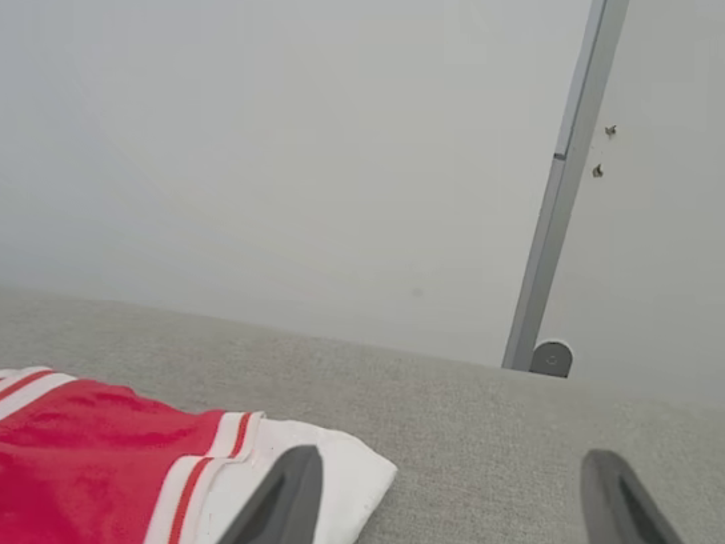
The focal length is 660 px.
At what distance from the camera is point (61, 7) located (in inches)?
21.22

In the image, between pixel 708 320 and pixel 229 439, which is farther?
pixel 708 320

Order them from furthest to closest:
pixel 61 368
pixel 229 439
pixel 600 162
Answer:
pixel 600 162 > pixel 61 368 > pixel 229 439

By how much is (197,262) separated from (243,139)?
123 millimetres

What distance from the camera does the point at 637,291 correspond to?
62.2 centimetres

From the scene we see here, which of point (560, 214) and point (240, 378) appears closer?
point (240, 378)

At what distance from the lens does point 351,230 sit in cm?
58.5

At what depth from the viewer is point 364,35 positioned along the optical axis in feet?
1.695

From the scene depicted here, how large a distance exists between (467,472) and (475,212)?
0.310 metres

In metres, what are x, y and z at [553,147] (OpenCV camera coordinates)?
(0.155, -0.100, 0.531)

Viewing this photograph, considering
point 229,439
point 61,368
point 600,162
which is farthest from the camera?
point 600,162

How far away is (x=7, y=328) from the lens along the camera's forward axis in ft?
1.194

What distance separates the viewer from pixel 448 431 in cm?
31.7

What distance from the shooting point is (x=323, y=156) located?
560 millimetres

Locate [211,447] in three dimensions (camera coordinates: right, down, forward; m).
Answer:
(-0.059, 0.069, 0.258)

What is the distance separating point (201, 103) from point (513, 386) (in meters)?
0.344

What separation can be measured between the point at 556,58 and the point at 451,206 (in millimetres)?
141

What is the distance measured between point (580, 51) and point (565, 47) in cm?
1.3

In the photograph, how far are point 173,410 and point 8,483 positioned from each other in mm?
71

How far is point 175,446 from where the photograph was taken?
25.7 centimetres

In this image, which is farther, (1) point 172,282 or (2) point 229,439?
(1) point 172,282

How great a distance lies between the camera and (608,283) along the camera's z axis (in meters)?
0.623

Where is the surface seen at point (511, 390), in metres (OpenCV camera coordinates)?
(0.086, 0.068, 0.369)
